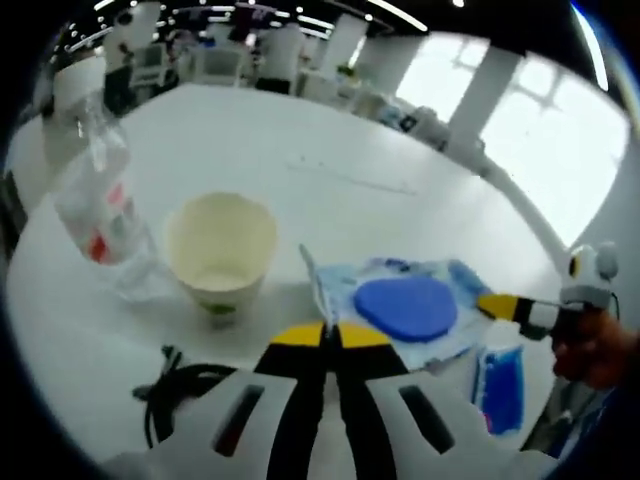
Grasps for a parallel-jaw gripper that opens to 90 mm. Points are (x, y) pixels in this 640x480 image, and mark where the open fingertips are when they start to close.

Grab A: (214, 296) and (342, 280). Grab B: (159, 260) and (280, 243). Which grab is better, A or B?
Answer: B

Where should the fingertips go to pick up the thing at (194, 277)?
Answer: [[160, 264], [283, 257]]

